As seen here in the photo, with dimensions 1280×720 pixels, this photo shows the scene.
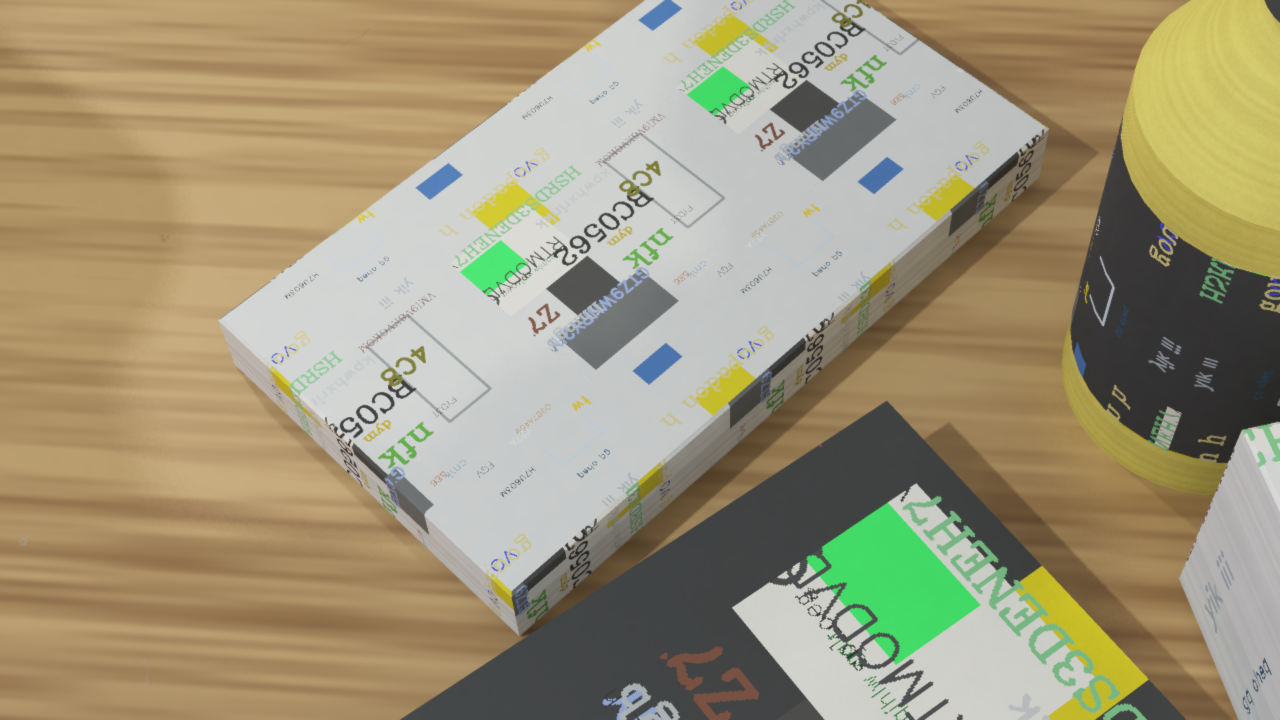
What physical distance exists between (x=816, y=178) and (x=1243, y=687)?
0.515 feet

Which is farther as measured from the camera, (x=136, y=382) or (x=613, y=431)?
(x=136, y=382)

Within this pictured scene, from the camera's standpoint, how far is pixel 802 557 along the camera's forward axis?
0.430 m

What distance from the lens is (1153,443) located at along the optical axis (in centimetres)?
44.9

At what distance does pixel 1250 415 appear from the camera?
0.429m

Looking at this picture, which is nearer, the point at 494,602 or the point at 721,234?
the point at 494,602

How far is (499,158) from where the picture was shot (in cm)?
49.4

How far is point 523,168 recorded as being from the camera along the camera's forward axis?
0.492 metres

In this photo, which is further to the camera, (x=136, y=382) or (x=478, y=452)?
(x=136, y=382)

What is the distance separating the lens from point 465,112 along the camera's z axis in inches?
20.89

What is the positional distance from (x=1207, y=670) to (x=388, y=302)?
20.5 centimetres

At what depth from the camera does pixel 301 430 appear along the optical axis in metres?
0.478

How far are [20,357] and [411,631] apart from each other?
128 millimetres

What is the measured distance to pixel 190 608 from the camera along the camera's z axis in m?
0.453

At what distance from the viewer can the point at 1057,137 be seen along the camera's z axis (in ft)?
1.701

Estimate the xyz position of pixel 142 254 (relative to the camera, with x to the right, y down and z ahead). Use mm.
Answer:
(-128, -27, 509)

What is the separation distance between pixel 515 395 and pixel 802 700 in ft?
0.325

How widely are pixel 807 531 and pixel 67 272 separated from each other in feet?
0.676

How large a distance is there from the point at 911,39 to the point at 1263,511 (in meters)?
0.173

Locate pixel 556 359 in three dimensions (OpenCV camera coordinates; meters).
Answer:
(-0.019, 0.000, 0.461)

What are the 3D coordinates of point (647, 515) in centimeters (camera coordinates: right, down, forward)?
(0.2, 3.6, 45.7)
